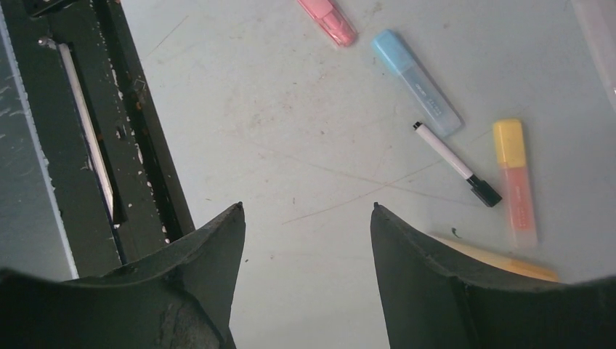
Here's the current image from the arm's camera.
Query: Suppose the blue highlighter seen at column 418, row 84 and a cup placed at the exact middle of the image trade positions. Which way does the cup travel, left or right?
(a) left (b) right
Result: b
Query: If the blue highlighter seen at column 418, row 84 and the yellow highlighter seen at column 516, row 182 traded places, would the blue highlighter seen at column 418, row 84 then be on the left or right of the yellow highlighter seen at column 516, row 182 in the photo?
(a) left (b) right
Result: b
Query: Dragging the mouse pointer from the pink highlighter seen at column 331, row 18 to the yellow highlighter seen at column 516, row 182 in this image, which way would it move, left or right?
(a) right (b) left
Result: a
